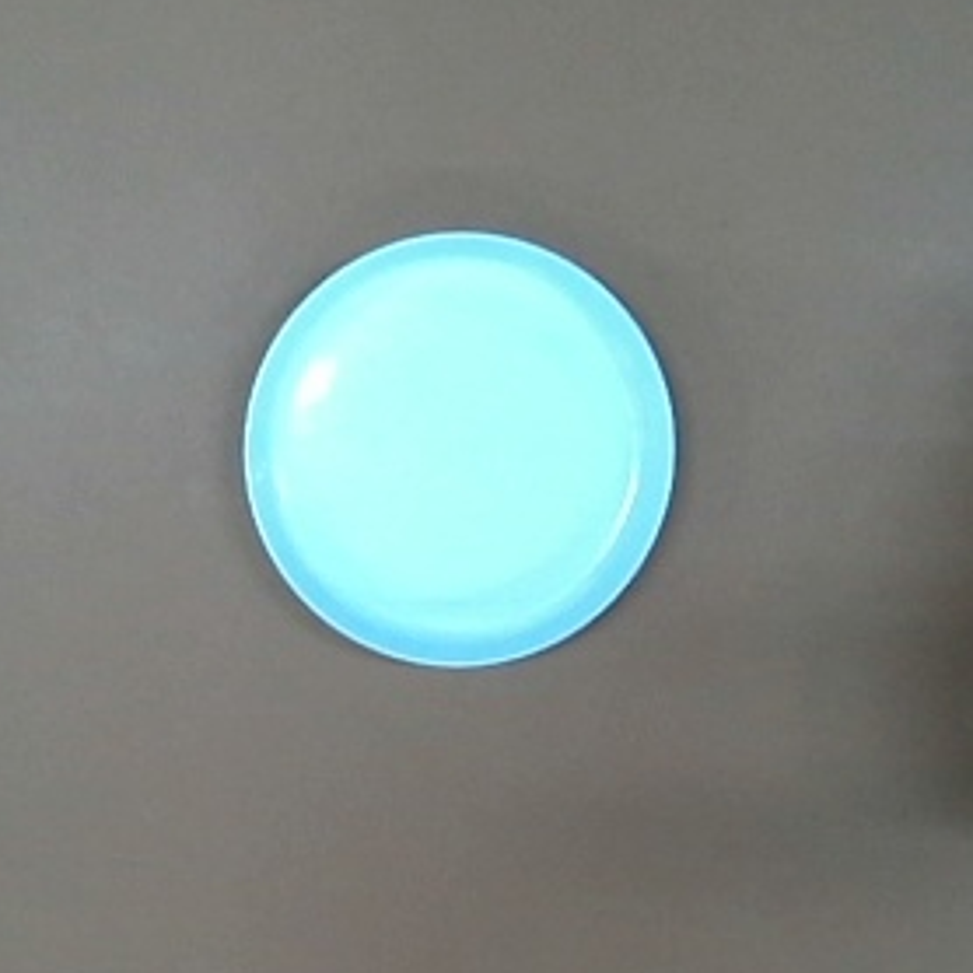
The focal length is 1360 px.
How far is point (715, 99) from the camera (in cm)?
57.8
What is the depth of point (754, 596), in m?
0.611
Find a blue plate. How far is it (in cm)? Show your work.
Pixel: (456, 428)
Edges: (246, 451), (673, 451)
Size in pixels = 673 - 246 = 427 px
True size ≈ 18.5 cm
Depth = focal length × true size / size in pixels = 1360 × 18.5 / 427 = 58.9 cm
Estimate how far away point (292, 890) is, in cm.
63.8
